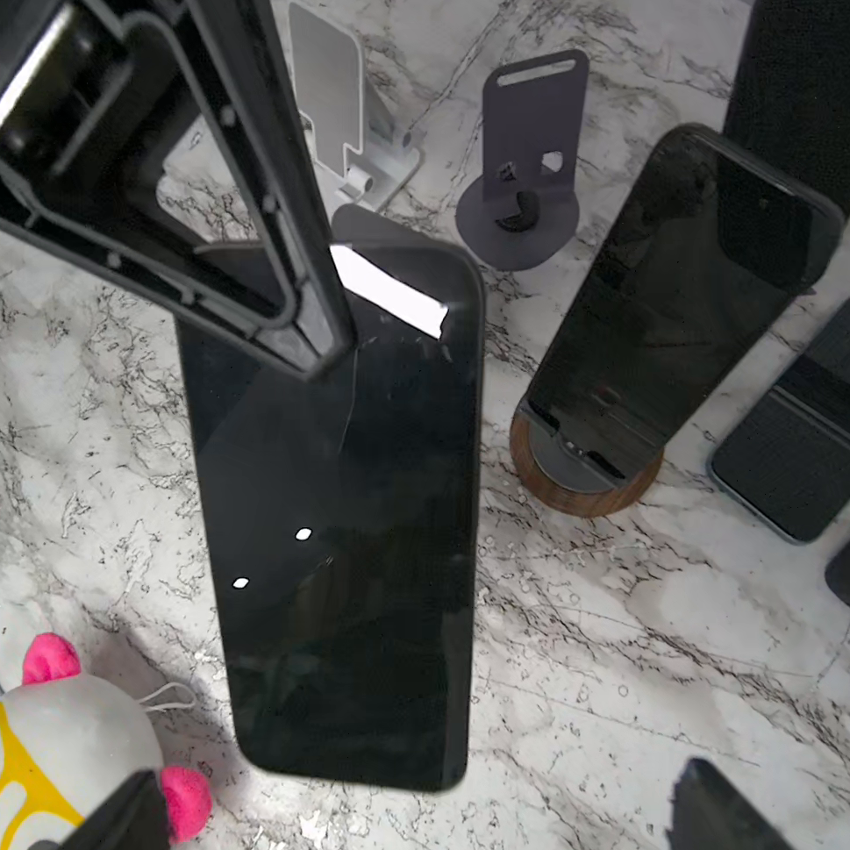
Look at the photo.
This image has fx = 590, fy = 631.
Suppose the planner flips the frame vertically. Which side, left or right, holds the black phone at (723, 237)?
right

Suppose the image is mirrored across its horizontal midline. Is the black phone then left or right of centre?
right

